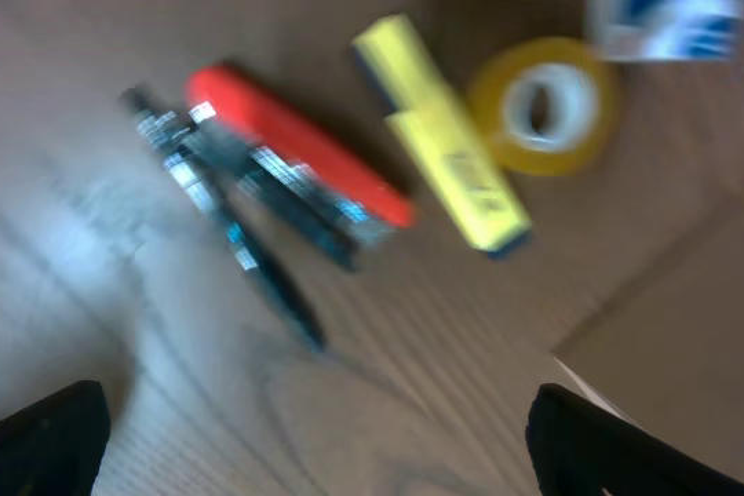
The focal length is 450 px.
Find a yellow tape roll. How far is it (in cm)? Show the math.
Location: (551, 68)
Opposite edges: (484, 139), (612, 75)
Size in pixels = √((612 − 484)² + (139 − 75)²) = 143 px
Real size ≈ 5.8 cm
Distance = focal length × real size ÷ size in pixels = 450 × 5.8 ÷ 143 = 18.3 cm
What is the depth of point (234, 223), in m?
0.20
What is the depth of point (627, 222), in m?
0.22
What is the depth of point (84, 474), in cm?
8.7
